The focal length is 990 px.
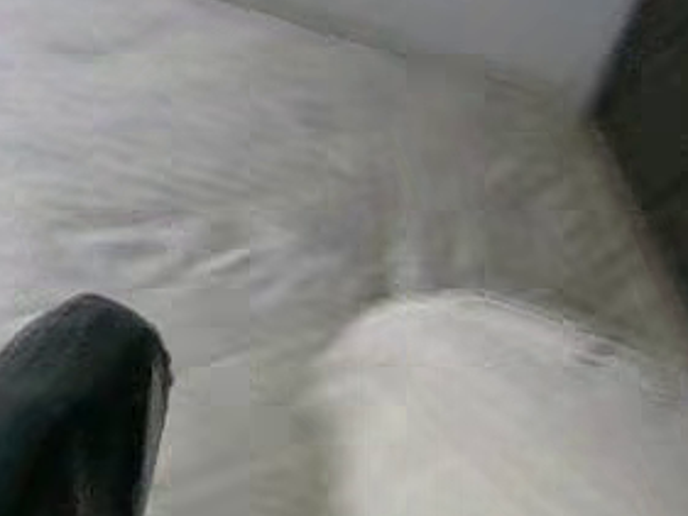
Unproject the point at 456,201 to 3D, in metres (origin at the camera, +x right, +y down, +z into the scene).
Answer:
(0.134, -0.065, 1.173)

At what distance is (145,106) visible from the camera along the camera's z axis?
3.713ft

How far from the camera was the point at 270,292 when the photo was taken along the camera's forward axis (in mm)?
911

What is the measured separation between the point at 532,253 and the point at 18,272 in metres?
0.562

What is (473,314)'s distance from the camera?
2.444 ft

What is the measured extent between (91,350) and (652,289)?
1.113 m

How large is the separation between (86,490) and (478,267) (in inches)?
39.22

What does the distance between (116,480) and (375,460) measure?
0.550m

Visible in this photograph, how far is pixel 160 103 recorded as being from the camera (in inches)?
44.97

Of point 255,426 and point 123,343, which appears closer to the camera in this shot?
point 123,343

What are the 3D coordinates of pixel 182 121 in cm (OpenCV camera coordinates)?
(-17.6, -14.9, 112.6)

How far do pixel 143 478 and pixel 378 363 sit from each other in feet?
2.007

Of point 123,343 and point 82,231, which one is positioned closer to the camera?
point 123,343

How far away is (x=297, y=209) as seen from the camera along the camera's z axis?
41.22 inches

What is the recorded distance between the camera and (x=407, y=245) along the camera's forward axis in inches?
41.52

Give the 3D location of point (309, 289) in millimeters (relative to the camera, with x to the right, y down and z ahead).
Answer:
(-30, 31, 933)

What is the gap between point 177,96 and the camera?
1.172 metres

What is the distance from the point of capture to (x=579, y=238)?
1190 mm

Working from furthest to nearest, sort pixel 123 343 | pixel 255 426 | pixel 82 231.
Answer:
1. pixel 82 231
2. pixel 255 426
3. pixel 123 343

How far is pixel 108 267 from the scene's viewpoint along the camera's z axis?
870 mm

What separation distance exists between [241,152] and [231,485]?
490 mm

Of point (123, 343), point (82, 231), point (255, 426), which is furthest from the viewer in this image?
point (82, 231)
